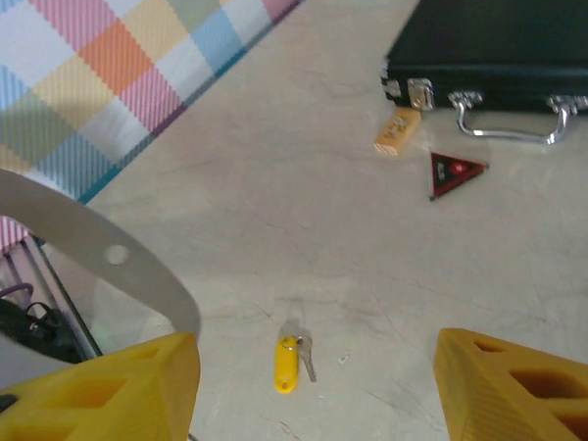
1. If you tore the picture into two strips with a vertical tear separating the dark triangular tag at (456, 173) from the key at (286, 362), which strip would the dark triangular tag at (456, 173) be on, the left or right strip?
right
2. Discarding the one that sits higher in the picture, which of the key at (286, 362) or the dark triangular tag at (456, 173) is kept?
the key
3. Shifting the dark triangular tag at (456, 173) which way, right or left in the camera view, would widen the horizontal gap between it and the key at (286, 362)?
right
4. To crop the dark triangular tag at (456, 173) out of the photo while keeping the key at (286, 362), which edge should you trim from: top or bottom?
top
